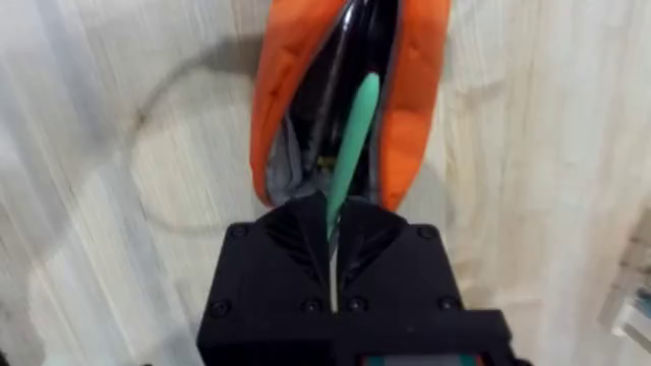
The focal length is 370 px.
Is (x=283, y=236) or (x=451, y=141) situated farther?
(x=451, y=141)

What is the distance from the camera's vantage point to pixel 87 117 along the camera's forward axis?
0.25 m

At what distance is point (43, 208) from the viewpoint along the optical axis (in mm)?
266

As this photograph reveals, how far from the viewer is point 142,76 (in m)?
0.24

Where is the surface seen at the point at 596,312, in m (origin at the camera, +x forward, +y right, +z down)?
(0.360, 0.258, 0.131)

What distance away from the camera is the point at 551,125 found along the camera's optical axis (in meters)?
0.28

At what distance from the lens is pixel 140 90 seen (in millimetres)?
245

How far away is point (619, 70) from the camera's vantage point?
0.28 metres

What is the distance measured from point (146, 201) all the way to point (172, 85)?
0.09 meters

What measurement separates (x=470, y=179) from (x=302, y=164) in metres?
0.14

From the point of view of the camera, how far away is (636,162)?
304mm

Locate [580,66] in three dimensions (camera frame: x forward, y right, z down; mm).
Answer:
(271, 183, -81)

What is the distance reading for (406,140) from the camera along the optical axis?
0.612 feet

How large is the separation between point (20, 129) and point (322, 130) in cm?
20.1

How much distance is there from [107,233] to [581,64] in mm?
371

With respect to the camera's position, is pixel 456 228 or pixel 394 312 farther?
pixel 456 228

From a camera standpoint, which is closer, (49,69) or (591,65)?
(49,69)

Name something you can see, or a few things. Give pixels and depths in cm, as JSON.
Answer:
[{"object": "mint-green pen", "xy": [354, 142], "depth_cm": 18.6}, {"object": "gaping bag", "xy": [413, 112], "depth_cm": 18.1}]
